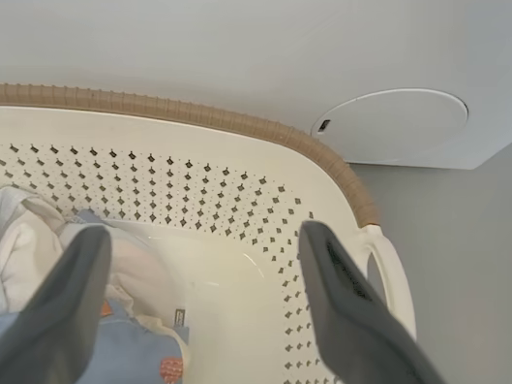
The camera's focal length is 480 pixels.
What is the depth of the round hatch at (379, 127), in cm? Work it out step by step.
Real size ~ 10.9 cm
Edge pixels: (312, 127), (465, 127)
Apparent size = 465 - 312 = 153 px
Distance = focal length * real size / apparent size = 480 * 10.9 / 153 = 34.2 cm
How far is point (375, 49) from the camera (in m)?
0.256
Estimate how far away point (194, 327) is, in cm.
35.3
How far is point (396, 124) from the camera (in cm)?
33.3
